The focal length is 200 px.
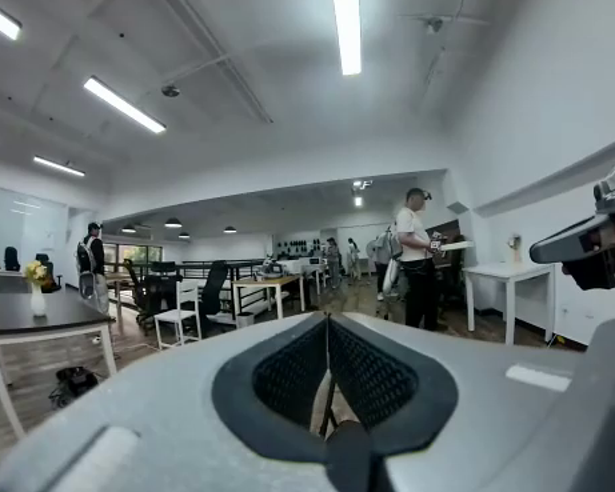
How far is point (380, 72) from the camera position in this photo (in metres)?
1.993

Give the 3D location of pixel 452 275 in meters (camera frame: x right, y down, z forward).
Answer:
(2.119, 0.497, 2.556)

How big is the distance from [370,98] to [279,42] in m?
1.609

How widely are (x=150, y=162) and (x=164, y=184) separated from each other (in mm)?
999

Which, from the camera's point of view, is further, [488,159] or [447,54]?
[488,159]

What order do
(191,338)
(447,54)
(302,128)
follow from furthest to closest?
(302,128), (191,338), (447,54)

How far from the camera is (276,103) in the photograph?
8.967ft

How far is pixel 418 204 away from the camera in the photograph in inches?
83.16

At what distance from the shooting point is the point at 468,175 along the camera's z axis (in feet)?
7.269

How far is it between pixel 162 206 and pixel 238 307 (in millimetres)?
2733

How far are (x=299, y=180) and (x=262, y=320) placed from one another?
2479 mm

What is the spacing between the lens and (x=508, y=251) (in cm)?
168.1

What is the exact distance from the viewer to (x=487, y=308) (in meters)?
2.146

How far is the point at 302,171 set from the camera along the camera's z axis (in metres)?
3.019

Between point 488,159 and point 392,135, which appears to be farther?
point 392,135

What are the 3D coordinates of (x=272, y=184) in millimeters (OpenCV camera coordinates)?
(-573, -983, 3135)

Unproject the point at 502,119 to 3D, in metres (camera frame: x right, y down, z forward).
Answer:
(2.101, -1.298, 1.320)

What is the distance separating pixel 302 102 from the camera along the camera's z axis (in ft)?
8.900

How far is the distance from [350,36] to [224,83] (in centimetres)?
216.9

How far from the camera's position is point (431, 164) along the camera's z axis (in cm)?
251.7

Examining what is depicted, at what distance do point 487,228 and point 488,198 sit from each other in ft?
1.684

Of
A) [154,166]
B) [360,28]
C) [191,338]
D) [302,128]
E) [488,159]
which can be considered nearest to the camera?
[360,28]

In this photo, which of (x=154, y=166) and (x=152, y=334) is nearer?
(x=152, y=334)
